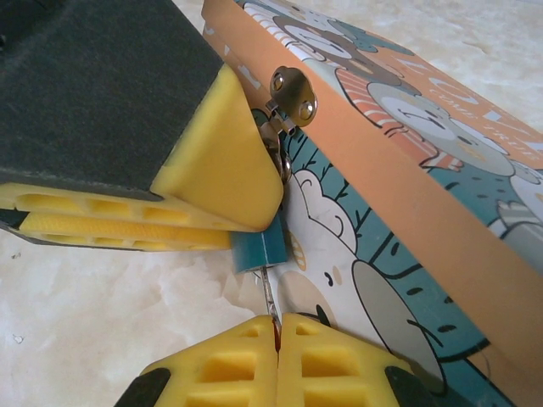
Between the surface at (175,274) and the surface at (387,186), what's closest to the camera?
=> the surface at (387,186)
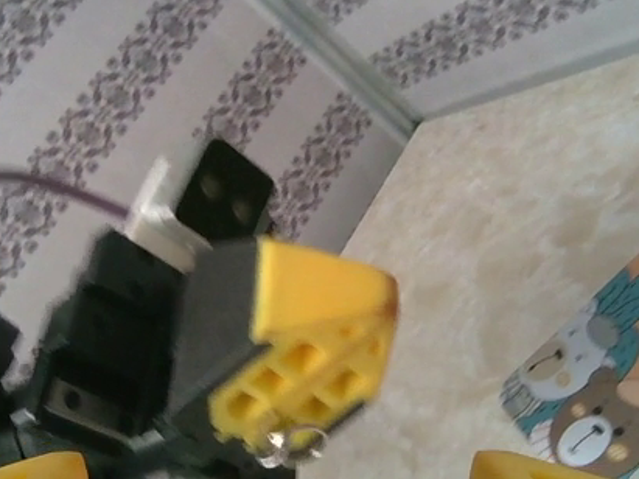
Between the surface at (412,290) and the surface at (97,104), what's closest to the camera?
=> the surface at (412,290)
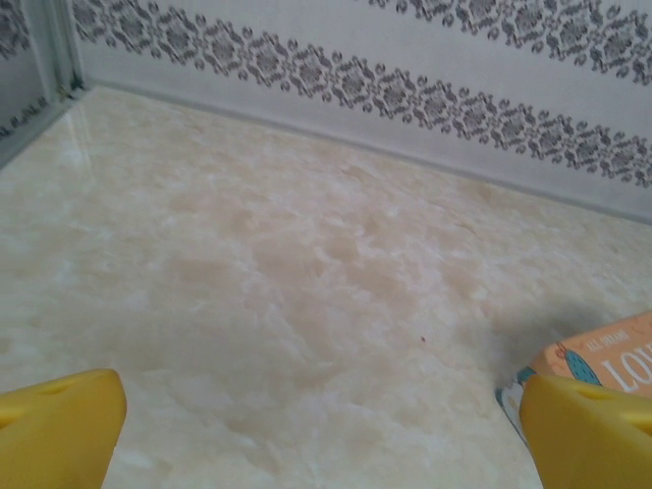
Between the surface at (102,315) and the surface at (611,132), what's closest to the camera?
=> the surface at (102,315)
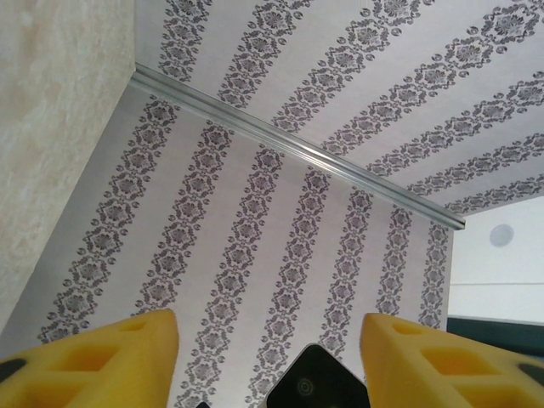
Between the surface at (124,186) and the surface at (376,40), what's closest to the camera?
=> the surface at (376,40)
